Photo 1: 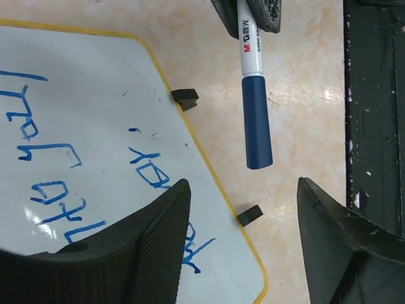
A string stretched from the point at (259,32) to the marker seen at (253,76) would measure 21 millimetres.
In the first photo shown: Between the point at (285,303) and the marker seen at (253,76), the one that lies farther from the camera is the point at (285,303).
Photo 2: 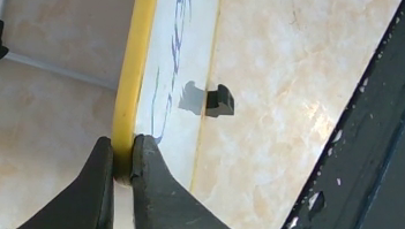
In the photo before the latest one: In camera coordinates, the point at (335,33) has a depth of 395 millimetres.
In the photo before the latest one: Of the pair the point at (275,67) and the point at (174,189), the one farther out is the point at (275,67).
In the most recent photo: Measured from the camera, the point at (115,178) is 109 millimetres away.
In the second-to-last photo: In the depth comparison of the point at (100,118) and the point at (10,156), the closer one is the point at (10,156).
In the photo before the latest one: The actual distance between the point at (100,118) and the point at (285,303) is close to 273 millimetres.
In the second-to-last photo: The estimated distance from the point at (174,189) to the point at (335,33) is 360 millimetres.
